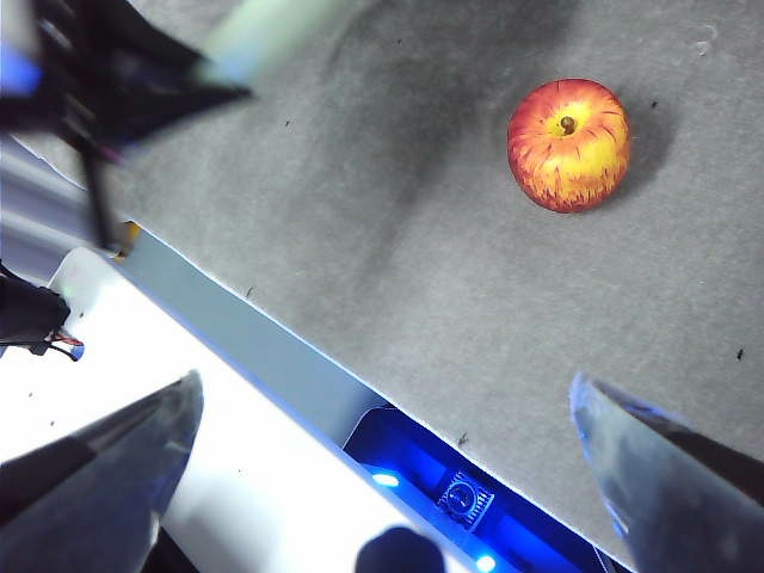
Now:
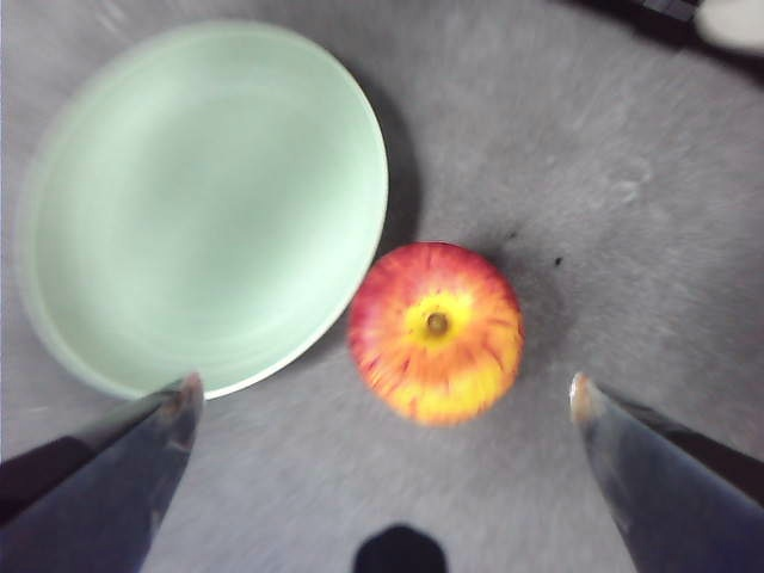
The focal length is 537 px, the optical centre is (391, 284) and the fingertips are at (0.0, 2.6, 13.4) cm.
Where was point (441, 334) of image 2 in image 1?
[570, 129]
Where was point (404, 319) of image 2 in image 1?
[545, 125]
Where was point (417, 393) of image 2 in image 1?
[558, 161]
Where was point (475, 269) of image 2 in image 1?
[590, 86]
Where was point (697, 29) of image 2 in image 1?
out of view
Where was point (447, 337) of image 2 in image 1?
[575, 130]
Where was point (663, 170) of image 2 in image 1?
[726, 27]
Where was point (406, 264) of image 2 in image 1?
[542, 93]
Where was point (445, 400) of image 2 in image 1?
[578, 162]
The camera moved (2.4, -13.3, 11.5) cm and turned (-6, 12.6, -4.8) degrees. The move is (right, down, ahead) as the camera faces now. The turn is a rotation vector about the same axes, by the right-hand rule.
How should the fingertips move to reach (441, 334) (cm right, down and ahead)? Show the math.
In image 1: (570, 129)
Lens distortion: small
With the camera's turn undone = (570, 129) rotated by (6, -12.6, 4.8) degrees = (464, 86)
Shift in y = 86 − 334 = -248 px
Pixels from centre = 86 − 284 = -198 px
Depth = (focal length × move down − pixels from centre × move ahead) / shift = (537 × (-13.3) − (-198) × 11.5) / (-248) = (-7142.1 − (-2277)) / (-248) = -4865.1 / (-248) = 19.6 cm
Right of the camera = (x − centre x) × depth / focal length = (441 − 391) × 19.6 / 537 = 1.8 cm
Down from the camera = (y − centre y) × depth / focal length = (334 − 284) × 19.6 / 537 = 1.8 cm
From the fingertips = (right, down, depth) − fingertips = (1.8, 1.8, 19.6) − (0.0, 2.6, 13.4) = (1.8, -0.8, 6.2) cm
Would closing now pinch that exact spot? no
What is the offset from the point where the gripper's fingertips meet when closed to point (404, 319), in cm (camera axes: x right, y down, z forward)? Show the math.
In image 1: (545, 125)
Lens distortion: small
With the camera's turn undone = (545, 125) rotated by (6, -12.6, 4.8) degrees = (441, 78)
Shift in y = 78 − 319 = -241 px
Pixels from centre = 78 − 284 = -206 px
Depth = (focal length × move down − pixels from centre × move ahead) / shift = (537 × (-13.3) − (-206) × 11.5) / (-241) = (-7142.1 − (-2369)) / (-241) = -4773.1 / (-241) = 19.8 cm
Right of the camera = (x − centre x) × depth / focal length = (404 − 391) × 19.8 / 537 = 0.5 cm
Down from the camera = (y − centre y) × depth / focal length = (319 − 284) × 19.8 / 537 = 1.3 cm
From the fingertips = (right, down, depth) − fingertips = (0.5, 1.3, 19.8) − (0.0, 2.6, 13.4) = (0.5, -1.3, 6.4) cm
Would closing now pinch that exact spot? no
